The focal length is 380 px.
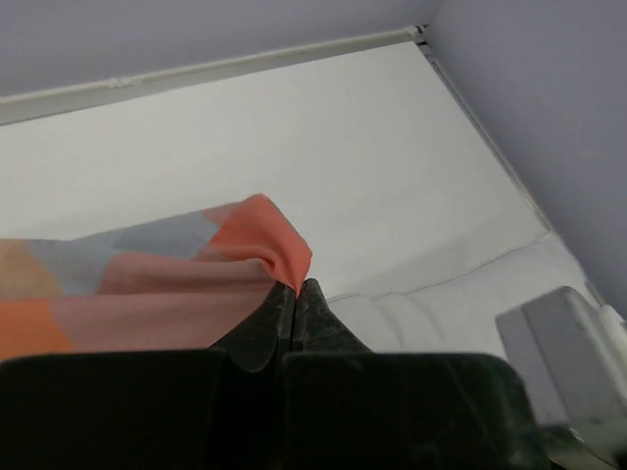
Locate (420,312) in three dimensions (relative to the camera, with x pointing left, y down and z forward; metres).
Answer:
(-0.126, 0.087, 0.461)

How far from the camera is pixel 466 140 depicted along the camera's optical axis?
24.62 inches

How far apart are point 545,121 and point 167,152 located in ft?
1.86

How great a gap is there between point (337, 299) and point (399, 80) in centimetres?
39.2

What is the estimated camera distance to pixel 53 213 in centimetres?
40.1

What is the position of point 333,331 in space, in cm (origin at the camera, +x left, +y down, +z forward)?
(-0.4, 2.1, 9.0)

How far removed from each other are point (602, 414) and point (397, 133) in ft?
1.77

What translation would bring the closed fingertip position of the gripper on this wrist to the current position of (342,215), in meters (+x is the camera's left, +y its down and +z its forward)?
(-0.040, -0.048, 0.352)

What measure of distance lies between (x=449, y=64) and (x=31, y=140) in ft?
2.20

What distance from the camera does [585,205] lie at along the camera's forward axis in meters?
0.60

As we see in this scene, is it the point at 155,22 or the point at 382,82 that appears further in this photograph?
the point at 382,82

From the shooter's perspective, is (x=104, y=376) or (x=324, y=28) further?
(x=324, y=28)

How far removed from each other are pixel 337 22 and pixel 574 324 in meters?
0.61

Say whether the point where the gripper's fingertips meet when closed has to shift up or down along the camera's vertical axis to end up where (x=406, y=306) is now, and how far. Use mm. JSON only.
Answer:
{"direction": "down", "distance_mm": 64}

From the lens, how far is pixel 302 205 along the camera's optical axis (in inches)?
19.28

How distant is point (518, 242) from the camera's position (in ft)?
1.89

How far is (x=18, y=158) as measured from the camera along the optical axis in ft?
1.35

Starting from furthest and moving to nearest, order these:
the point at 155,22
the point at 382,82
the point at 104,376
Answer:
the point at 382,82
the point at 155,22
the point at 104,376

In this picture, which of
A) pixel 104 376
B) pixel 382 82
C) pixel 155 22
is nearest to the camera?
pixel 104 376

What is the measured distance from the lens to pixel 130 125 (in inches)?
18.20

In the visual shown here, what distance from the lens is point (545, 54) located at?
1.862 feet

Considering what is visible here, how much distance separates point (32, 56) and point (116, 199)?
6.85 inches

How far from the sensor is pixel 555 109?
0.58 meters

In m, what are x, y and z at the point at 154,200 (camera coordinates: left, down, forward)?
(0.185, -0.046, 0.437)

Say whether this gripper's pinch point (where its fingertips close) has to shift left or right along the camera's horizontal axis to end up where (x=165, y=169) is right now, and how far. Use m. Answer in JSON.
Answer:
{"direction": "left", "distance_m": 0.174}

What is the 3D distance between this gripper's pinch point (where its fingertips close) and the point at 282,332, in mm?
60

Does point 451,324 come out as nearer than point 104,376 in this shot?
No
